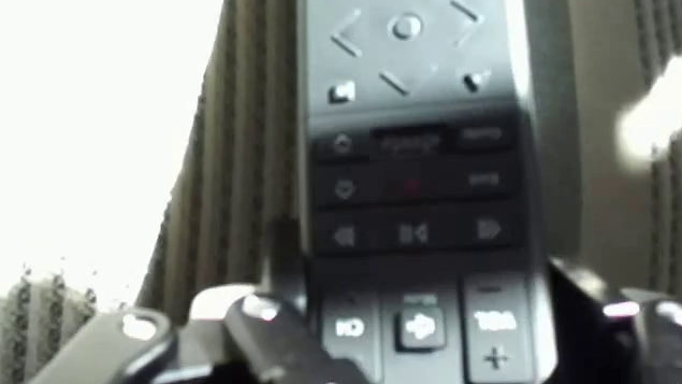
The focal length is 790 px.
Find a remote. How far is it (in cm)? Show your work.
Location: (427, 293)
Edges: (300, 133), (533, 112)
Size in the image = sqrt((533 - 300)**2 + (133 - 112)**2) = 234 px
Physical size ~ 4.3 cm
Distance from the camera = focal length * physical size / size in the image = 790 * 4.3 / 234 = 14.5 cm
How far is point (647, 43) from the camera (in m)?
0.222
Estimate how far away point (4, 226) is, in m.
0.175
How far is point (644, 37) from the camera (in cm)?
22.1
